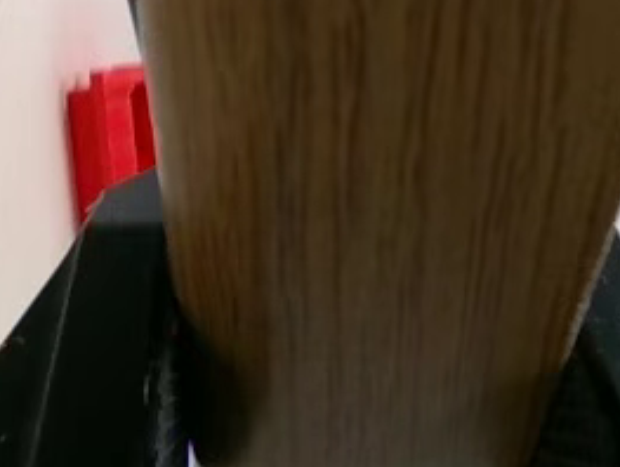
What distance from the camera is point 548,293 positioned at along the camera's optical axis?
2.48 inches

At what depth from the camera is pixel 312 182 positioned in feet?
0.184

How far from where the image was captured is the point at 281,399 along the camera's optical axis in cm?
6.9

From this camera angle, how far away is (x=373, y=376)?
0.067 m

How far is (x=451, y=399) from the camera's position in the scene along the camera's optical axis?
0.069 m

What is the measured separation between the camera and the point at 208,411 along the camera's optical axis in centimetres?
7.5

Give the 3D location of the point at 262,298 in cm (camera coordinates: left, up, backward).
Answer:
(0.3, -0.4, -6.2)

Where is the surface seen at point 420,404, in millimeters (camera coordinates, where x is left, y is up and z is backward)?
(-8, -12, -70)

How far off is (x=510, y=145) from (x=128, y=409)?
29mm

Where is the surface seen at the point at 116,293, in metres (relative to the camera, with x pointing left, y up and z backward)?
(0.014, -0.004, -0.068)

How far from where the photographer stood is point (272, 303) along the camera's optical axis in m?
0.063

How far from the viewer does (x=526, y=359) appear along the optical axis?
6.7 cm

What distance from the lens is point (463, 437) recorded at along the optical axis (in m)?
0.073
